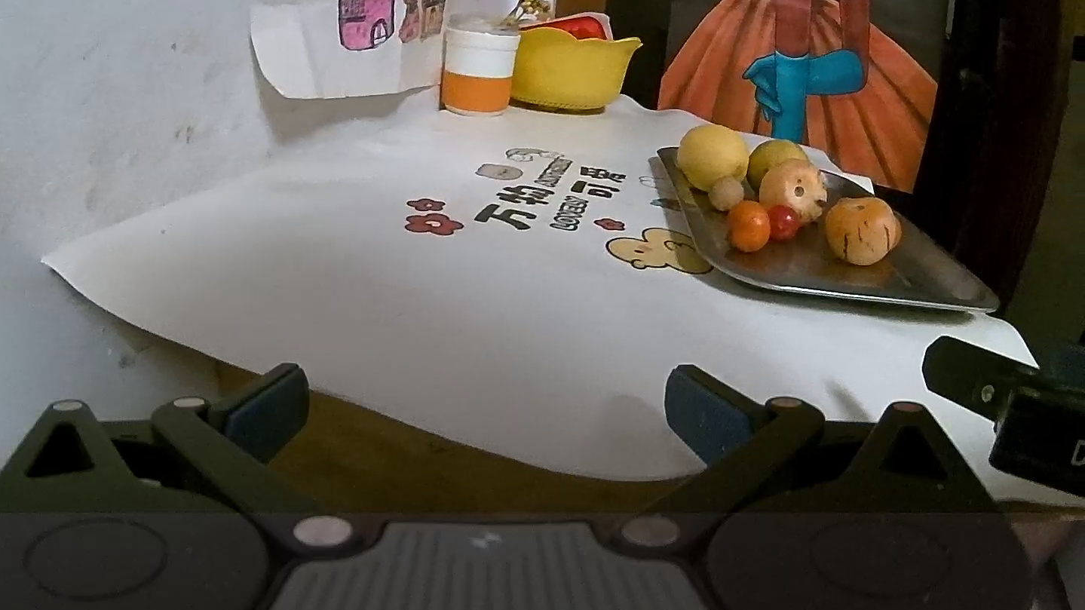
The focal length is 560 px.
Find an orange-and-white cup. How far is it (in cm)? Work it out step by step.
Pixel: (479, 49)
Opposite edges: (444, 61), (512, 72)
Span in the image = √((512 - 444)² + (72 - 61)²) = 69 px
Real span ≈ 7.4 cm
Distance from the camera = focal length × real span / span in the image = 560 × 7.4 / 69 = 60.1 cm
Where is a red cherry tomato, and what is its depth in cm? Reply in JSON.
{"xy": [785, 222], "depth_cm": 32.0}
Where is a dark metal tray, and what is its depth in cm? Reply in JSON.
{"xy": [919, 274], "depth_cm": 28.7}
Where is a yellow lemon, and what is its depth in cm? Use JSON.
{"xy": [709, 151], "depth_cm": 39.4}
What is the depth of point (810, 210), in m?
0.332
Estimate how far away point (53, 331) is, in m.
0.204
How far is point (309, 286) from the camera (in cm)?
21.9
